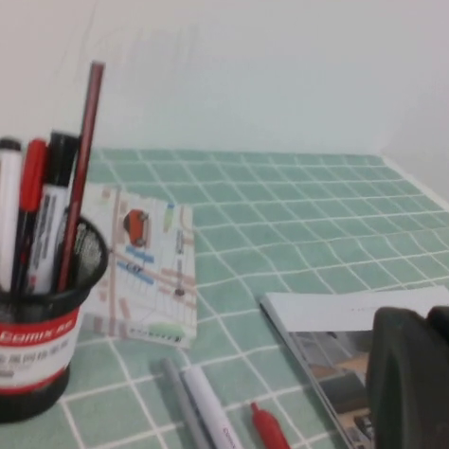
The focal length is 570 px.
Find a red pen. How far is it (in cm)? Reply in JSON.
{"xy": [266, 424], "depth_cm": 37.8}
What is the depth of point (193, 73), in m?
0.662
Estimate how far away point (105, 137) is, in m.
0.661
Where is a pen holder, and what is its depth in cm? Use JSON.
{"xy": [3, 345], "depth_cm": 30.3}
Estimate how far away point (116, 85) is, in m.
0.625
